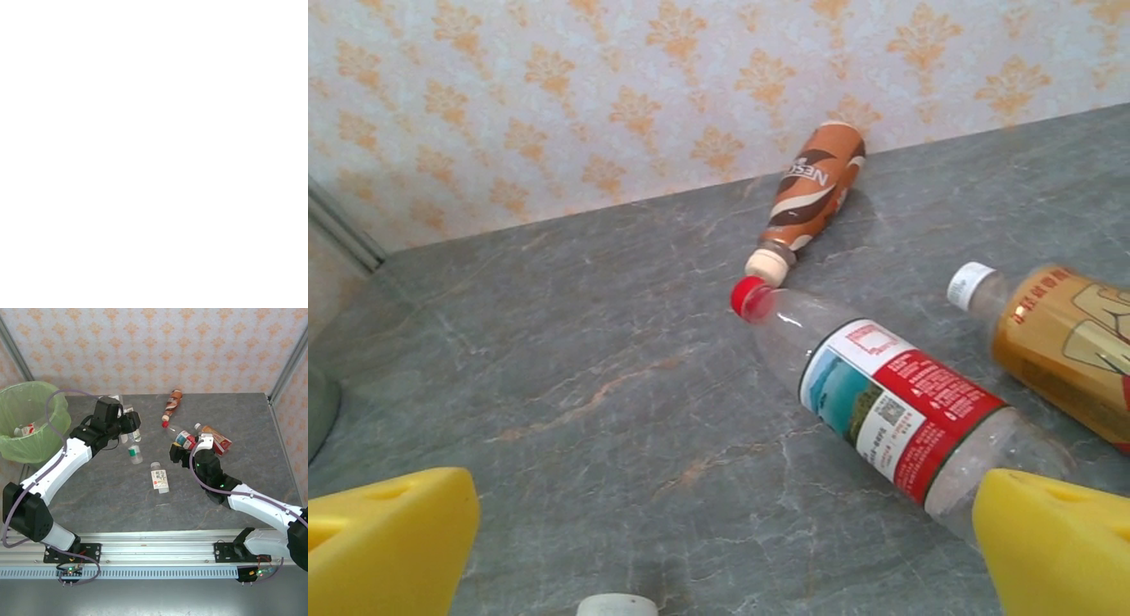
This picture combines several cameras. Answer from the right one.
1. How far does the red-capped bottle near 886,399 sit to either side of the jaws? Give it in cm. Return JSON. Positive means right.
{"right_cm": 8.0}
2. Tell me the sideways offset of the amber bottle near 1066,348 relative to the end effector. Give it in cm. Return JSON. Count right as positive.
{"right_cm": 16.5}
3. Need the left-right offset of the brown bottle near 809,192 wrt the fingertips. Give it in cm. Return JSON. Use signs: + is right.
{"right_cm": 7.0}
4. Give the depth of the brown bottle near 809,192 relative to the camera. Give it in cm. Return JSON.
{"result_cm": 41.2}
